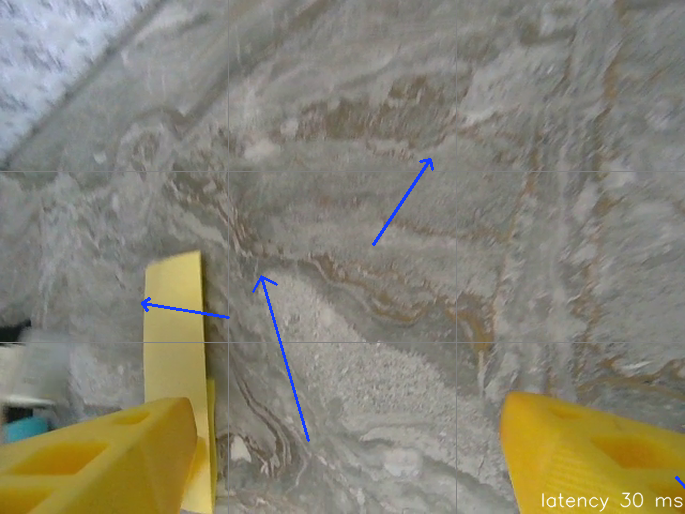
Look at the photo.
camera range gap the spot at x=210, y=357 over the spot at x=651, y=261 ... 16 centimetres.
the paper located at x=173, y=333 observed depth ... 35 centimetres.
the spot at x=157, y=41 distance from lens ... 41 centimetres.
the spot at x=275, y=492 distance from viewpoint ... 28 centimetres.
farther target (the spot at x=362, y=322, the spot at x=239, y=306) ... The spot at x=239, y=306.
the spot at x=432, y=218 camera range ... 23 centimetres.
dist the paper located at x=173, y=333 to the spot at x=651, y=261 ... 33 centimetres.
